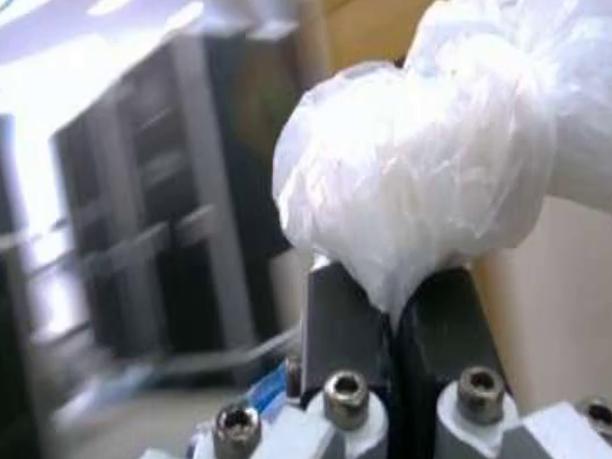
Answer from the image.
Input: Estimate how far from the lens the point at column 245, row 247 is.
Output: around 250.7 centimetres
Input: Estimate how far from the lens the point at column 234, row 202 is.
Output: around 251.9 centimetres
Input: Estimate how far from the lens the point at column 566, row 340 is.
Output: around 120.5 centimetres
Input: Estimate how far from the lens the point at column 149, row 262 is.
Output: around 284.3 centimetres
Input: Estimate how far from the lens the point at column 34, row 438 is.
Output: around 164.8 centimetres
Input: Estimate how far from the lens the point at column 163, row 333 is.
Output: around 281.4 centimetres
